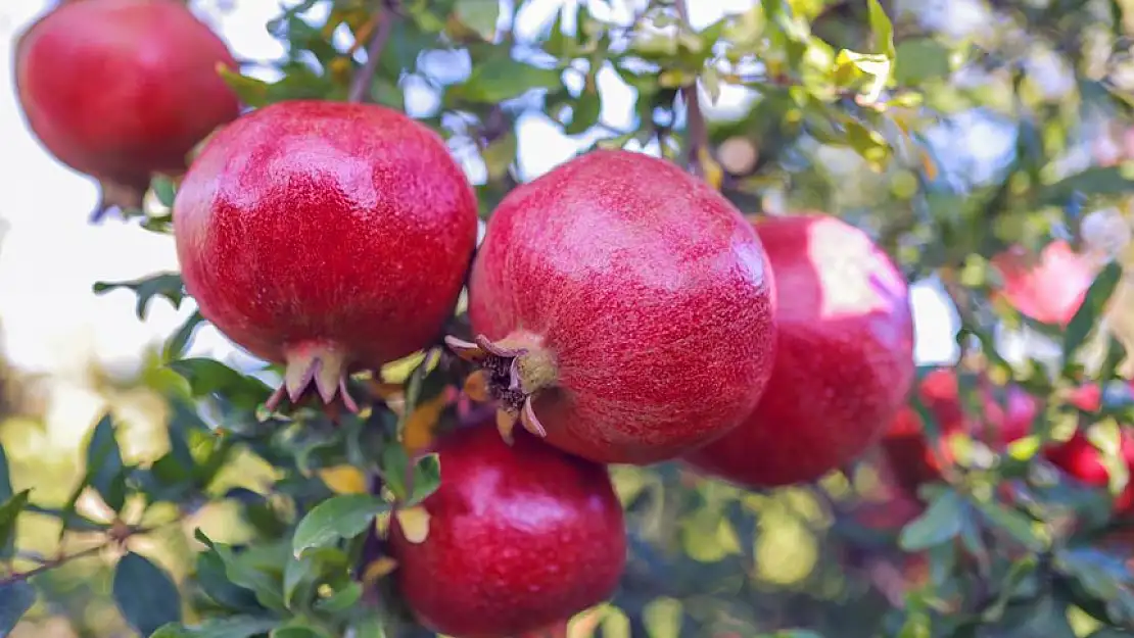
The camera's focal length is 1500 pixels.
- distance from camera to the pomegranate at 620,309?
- It's about 44.3 centimetres away.
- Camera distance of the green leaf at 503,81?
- Somewhere near 52.8 centimetres.
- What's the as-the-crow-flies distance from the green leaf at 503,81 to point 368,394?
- Close to 12.0 centimetres.
